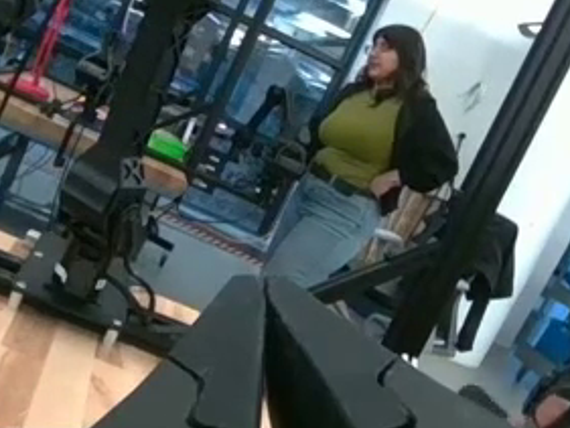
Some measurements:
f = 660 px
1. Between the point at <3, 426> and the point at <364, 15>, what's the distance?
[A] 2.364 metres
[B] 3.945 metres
B
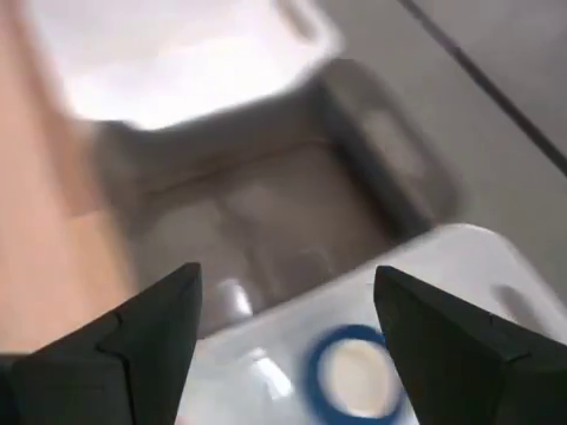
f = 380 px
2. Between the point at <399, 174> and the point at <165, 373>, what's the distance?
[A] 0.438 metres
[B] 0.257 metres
B
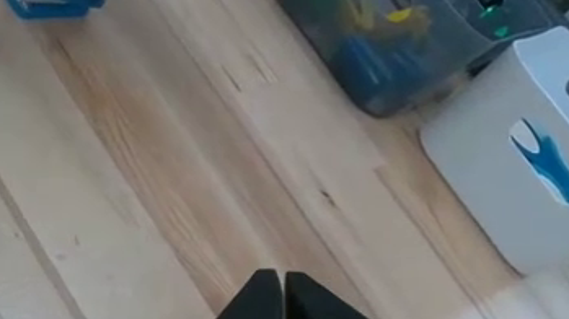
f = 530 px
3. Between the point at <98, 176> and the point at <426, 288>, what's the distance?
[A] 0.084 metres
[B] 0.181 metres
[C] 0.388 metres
B
